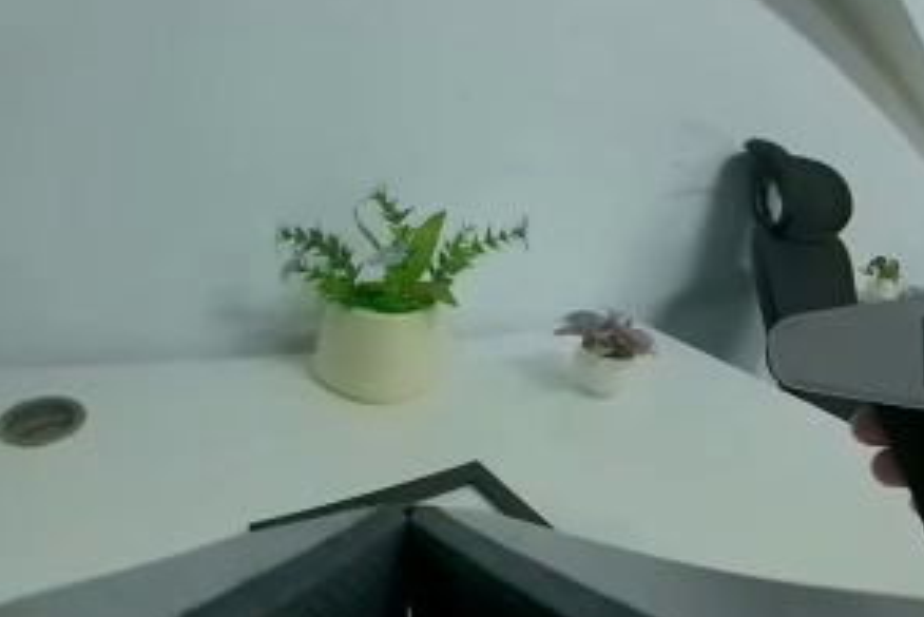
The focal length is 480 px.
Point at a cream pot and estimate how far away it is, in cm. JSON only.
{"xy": [378, 355], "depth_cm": 38.5}
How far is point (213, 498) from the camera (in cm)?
26.4
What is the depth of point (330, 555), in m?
0.084
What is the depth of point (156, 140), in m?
0.375
